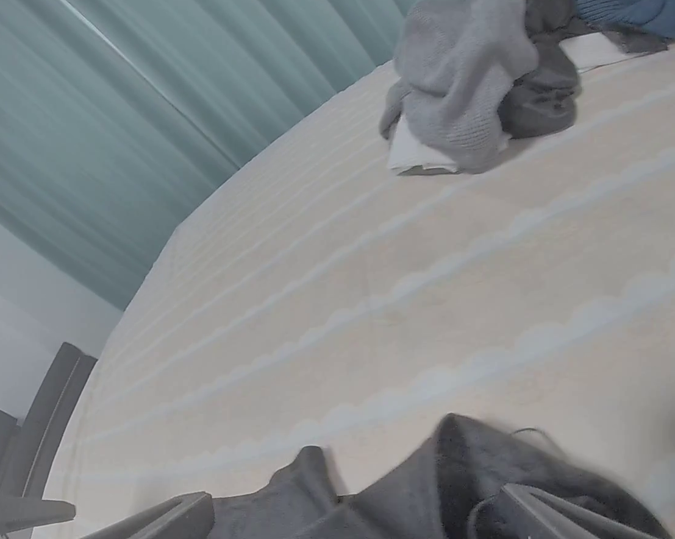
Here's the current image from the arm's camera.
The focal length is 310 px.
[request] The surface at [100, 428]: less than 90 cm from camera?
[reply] yes
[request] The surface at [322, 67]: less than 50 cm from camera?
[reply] no
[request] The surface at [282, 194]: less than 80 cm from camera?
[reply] yes
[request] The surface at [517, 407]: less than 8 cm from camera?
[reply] no
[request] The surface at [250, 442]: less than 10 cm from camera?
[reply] no
